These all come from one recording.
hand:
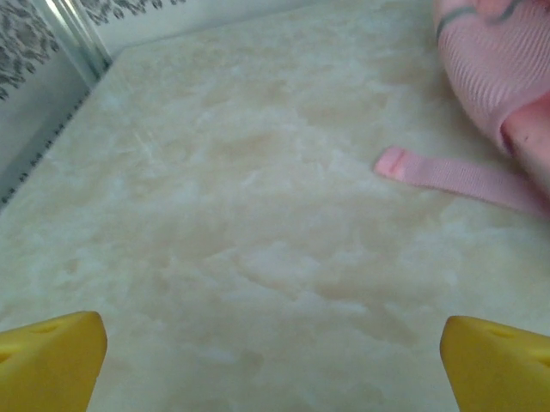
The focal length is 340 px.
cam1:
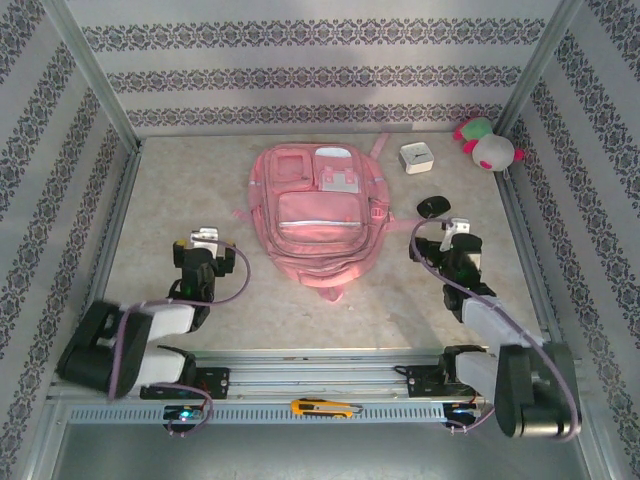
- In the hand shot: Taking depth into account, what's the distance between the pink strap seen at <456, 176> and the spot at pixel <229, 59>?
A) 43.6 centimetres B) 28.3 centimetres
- B) 28.3 centimetres
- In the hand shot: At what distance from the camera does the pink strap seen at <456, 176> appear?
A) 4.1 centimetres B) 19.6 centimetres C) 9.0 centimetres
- B) 19.6 centimetres
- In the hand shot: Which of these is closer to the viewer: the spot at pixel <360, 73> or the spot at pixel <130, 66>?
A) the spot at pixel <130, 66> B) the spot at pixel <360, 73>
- B) the spot at pixel <360, 73>
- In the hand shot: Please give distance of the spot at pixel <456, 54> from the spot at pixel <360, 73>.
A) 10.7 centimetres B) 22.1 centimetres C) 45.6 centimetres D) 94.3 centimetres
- A) 10.7 centimetres
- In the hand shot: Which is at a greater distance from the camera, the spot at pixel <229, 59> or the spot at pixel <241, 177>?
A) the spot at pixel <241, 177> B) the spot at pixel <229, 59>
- B) the spot at pixel <229, 59>
